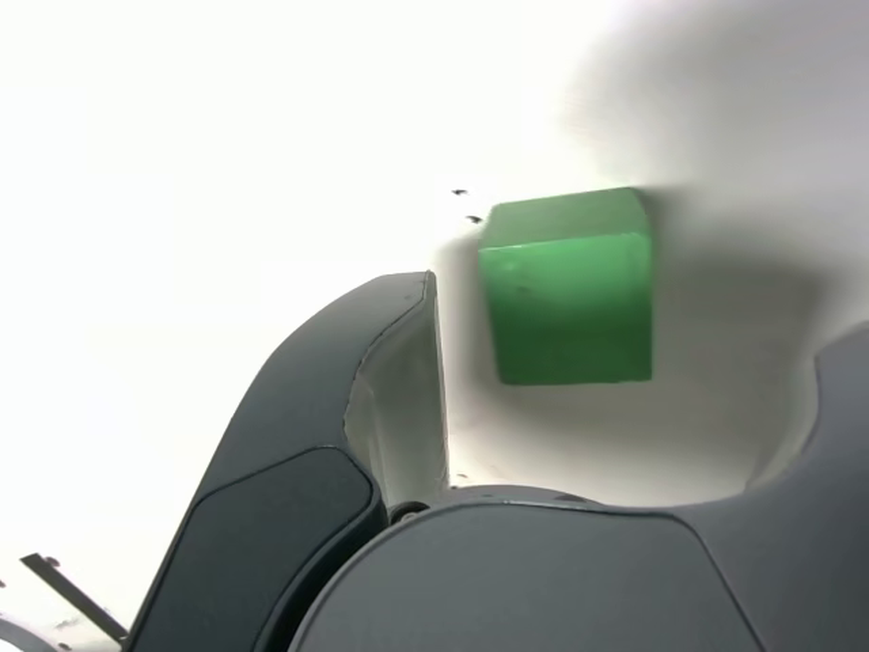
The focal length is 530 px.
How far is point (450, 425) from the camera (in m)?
0.20
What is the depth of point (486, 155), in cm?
15.3
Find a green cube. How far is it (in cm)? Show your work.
Location: (565, 261)
Opposite edges: (487, 296), (652, 282)
Span in the image = sqrt((652 - 487)**2 + (296 - 282)**2) = 166 px
Actual span ~ 3.7 cm
Depth = focal length * actual span / span in the image = 530 * 3.7 / 166 = 11.8 cm
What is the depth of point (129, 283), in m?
0.20
